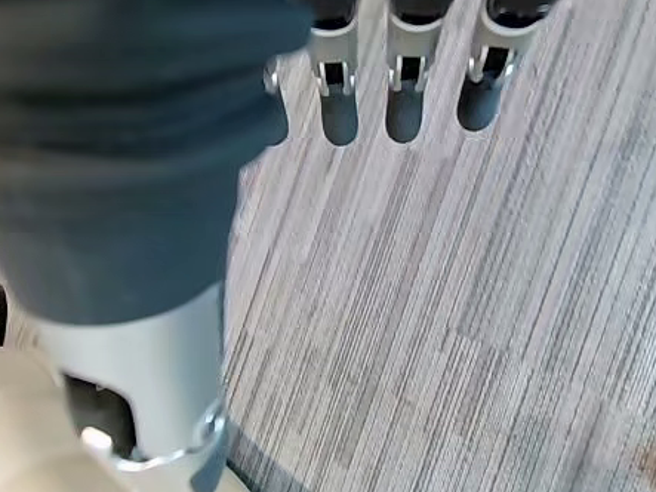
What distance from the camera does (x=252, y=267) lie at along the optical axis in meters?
0.98

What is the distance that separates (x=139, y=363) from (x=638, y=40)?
0.77 meters

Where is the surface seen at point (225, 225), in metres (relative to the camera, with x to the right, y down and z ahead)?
(-0.015, -0.003, 0.067)

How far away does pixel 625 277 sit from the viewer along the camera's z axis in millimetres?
601

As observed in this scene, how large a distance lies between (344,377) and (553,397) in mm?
320

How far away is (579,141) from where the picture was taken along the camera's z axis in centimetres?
65.4

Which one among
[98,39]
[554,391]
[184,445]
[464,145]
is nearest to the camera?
[98,39]

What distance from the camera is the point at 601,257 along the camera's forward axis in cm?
61.9

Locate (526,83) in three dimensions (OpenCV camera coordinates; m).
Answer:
(0.295, -0.242, 0.710)

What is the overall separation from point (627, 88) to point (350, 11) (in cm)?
66.8

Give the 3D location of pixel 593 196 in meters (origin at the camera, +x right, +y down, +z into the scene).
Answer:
(0.348, -0.066, 0.634)

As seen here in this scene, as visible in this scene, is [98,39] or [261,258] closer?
[98,39]

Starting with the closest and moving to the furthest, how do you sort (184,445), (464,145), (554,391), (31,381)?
(184,445)
(554,391)
(464,145)
(31,381)

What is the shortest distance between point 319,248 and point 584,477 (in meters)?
0.52

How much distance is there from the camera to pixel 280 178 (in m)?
0.98

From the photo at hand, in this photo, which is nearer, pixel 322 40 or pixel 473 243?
pixel 322 40

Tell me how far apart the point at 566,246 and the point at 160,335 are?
2.207ft

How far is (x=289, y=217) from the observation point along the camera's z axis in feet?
3.10

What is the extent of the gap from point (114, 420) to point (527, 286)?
2.174 feet

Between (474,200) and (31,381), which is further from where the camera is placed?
(31,381)

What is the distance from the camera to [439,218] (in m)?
0.76

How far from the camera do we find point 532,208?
676 mm

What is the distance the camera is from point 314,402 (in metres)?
0.83
